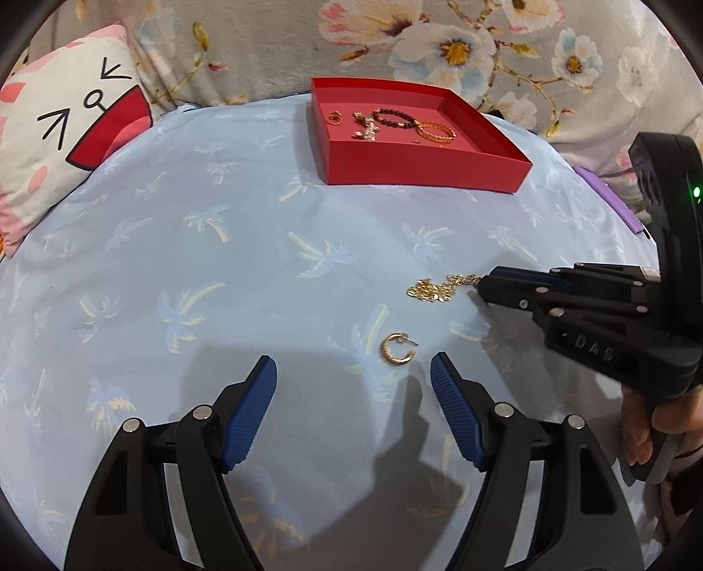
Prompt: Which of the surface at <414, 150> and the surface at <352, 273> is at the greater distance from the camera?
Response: The surface at <414, 150>

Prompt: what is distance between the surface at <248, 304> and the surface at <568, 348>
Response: 16.7 centimeters

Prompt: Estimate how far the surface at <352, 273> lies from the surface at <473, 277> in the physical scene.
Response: 8.9 centimeters

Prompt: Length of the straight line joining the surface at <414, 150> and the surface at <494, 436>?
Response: 23.0 centimeters

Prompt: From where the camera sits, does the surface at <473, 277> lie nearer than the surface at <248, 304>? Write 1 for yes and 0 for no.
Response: 0

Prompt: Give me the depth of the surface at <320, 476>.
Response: 9.6 centimeters

